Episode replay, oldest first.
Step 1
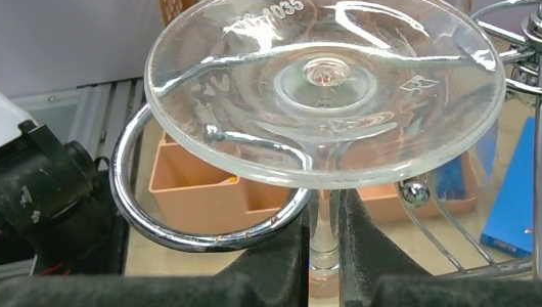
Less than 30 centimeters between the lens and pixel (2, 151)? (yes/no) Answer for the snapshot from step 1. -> No.
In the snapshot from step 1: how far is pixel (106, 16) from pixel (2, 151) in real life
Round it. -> 32 centimeters.
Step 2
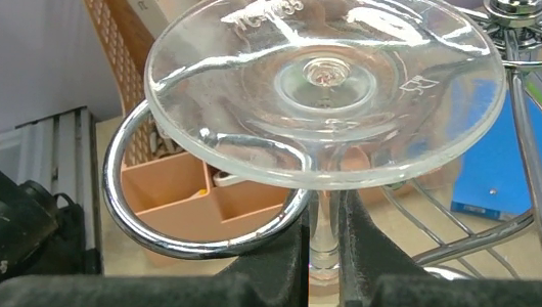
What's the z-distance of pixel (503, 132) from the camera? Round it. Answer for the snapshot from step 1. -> 54 centimeters.
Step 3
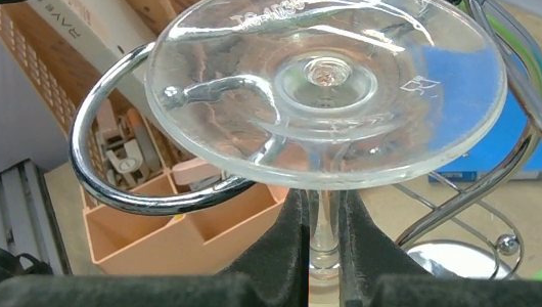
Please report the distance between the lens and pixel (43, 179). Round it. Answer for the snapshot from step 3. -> 65 centimeters.
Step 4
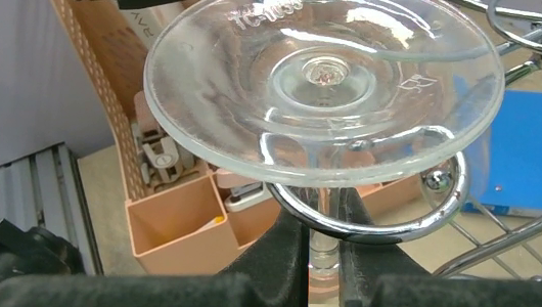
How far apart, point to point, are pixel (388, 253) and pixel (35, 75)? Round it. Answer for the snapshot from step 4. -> 61 centimeters.
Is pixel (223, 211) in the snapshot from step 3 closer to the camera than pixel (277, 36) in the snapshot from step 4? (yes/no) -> No.
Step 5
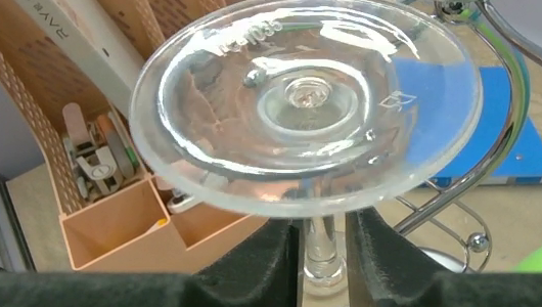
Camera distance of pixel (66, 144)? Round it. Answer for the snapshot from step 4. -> 66 centimeters.
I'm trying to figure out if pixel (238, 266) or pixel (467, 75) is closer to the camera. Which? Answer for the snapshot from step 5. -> Pixel (238, 266).
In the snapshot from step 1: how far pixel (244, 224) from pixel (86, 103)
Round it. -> 36 centimeters.
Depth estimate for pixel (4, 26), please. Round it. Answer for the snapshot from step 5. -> 53 centimeters.
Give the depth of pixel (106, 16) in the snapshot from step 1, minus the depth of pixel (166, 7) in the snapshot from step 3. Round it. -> 10 centimeters.
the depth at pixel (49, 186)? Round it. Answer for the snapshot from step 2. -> 59 centimeters.
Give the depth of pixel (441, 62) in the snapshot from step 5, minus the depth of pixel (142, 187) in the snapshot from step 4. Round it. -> -43 centimeters.
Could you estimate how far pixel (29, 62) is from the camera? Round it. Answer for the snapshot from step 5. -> 57 centimeters.
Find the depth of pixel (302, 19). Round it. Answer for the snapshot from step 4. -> 11 centimeters.
